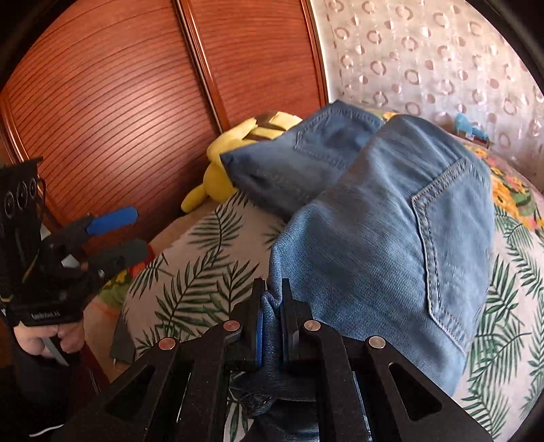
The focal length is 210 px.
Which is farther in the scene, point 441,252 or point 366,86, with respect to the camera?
point 366,86

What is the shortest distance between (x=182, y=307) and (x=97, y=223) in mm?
137

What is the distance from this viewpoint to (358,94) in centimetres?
150.2

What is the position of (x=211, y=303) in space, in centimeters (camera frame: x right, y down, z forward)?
(-6.4, 7.5, 22.2)

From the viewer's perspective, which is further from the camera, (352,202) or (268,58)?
(268,58)

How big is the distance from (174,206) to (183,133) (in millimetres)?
250

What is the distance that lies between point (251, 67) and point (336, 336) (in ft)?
2.905

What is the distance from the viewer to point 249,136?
60.3 cm

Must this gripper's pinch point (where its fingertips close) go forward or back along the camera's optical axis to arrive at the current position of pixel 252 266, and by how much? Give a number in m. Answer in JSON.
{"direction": "forward", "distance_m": 0.114}

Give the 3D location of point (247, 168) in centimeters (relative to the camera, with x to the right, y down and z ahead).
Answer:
(-3.0, -9.1, 27.9)

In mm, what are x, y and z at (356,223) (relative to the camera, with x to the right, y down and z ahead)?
(60, -9, 141)

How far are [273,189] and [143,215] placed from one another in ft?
1.791

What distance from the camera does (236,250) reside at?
0.263 meters

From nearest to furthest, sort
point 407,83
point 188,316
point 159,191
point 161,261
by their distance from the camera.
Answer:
point 188,316, point 161,261, point 159,191, point 407,83

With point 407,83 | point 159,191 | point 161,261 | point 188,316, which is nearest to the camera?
point 188,316

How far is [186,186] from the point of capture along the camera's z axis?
68.8 centimetres

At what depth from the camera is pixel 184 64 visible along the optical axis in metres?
0.472

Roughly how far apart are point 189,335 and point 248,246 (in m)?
0.127

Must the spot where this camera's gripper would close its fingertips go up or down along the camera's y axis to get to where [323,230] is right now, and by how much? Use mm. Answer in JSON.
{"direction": "up", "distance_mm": 40}

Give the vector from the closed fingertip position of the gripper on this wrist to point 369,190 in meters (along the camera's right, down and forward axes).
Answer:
(0.078, -0.072, 0.024)

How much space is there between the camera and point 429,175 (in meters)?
0.147

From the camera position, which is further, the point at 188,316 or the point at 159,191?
the point at 159,191

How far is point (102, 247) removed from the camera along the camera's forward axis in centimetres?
53.5

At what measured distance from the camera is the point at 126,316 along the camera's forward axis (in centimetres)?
22.7

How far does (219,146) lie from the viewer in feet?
1.775

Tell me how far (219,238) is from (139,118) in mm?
497

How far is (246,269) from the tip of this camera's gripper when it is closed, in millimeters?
116
